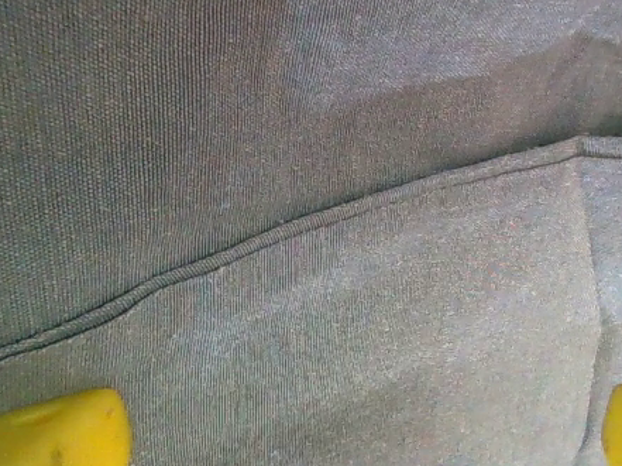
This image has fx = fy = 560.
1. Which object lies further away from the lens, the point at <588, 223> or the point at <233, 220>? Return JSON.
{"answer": "point at <588, 223>"}
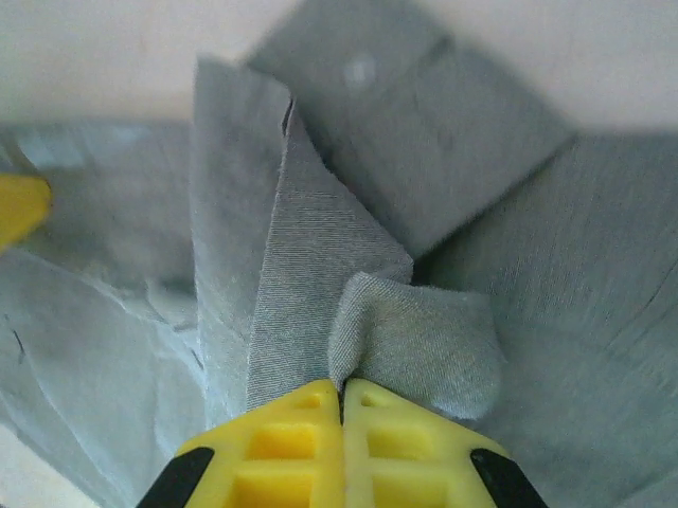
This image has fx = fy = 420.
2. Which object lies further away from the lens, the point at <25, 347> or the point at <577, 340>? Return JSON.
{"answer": "point at <25, 347>"}
